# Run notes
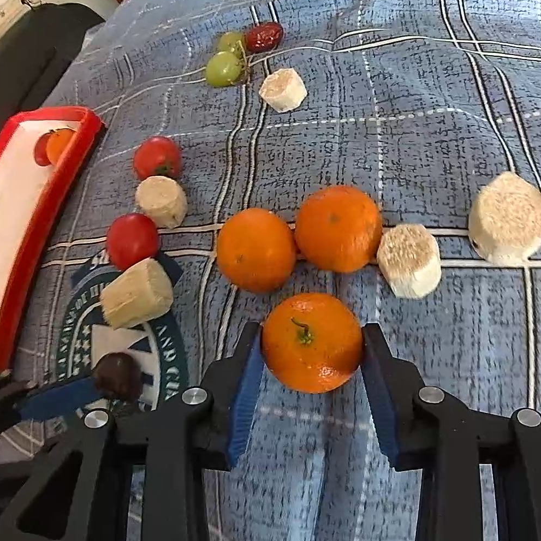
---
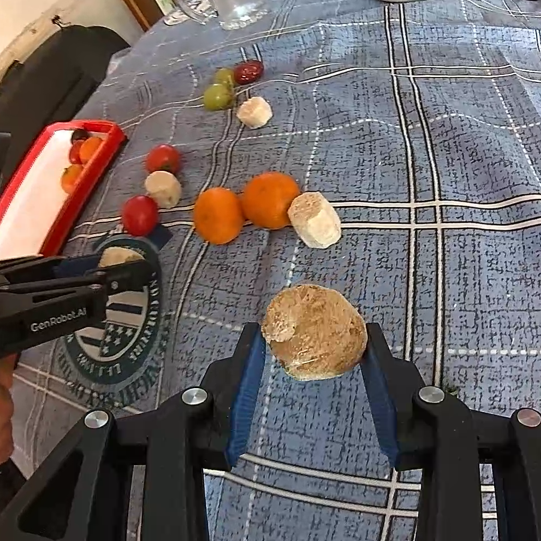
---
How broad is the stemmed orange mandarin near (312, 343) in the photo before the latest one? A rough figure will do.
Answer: Approximately 3 cm.
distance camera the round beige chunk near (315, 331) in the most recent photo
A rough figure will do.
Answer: Roughly 10 cm.
